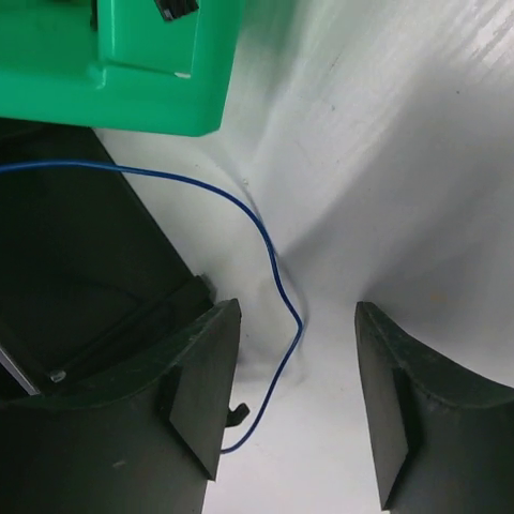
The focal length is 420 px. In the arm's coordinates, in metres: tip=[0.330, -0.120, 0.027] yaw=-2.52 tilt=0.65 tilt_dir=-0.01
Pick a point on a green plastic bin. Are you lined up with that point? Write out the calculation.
Green plastic bin: pixel (147, 74)
Where the gripper would land if lowered vertically: (312, 294)
Gap right in the picture: about -0.013 m
Gap up in the picture: about 0.080 m
Picture right, in the arm's axes = (cos(yaw), sin(yaw)) = (cos(-2.52), sin(-2.52)) = (-0.813, -0.582)
Picture up, in the arm's axes = (-sin(yaw), cos(yaw)) = (0.582, -0.813)
Move = gap right * picture right + gap up * picture up = -0.013 * (-0.813, -0.582) + 0.080 * (0.582, -0.813) = (0.057, -0.057) m
Goal = tip + move = (0.330, -0.120) + (0.057, -0.057) = (0.387, -0.177) m
Distance to move = sqrt(0.057^2 + (-0.057)^2) = 0.081 m
Lined up (within 0.02 m)? 0.081 >= 0.02, so no
